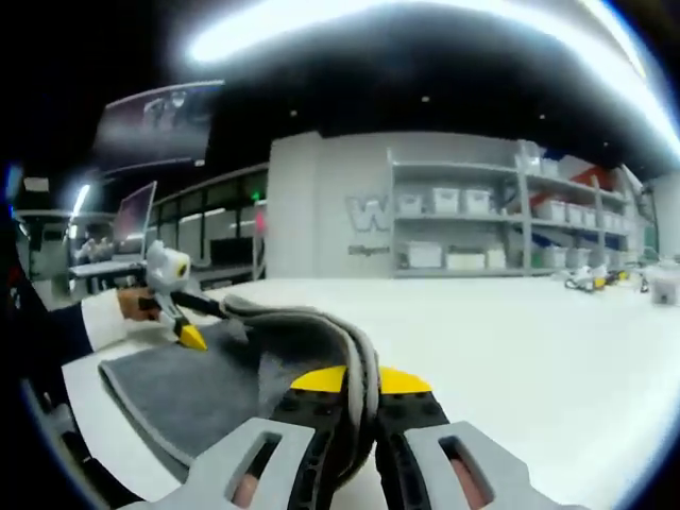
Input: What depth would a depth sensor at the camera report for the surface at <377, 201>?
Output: 9.2 ft
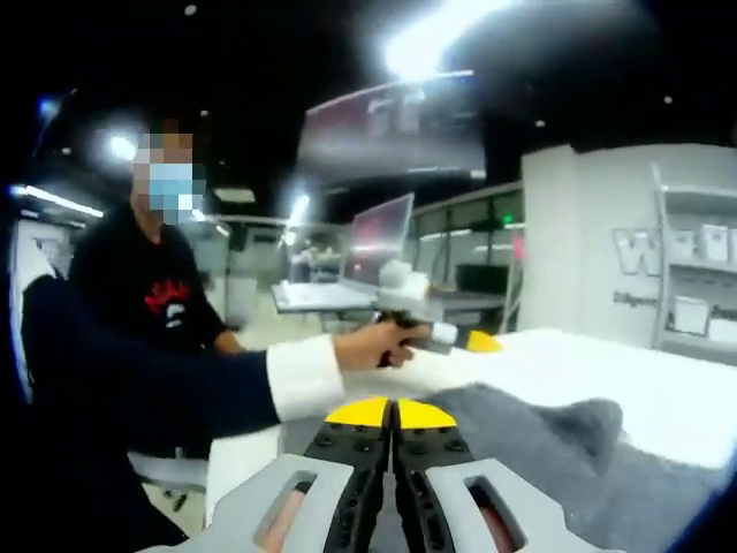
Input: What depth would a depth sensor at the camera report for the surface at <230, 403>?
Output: 0.7 ft
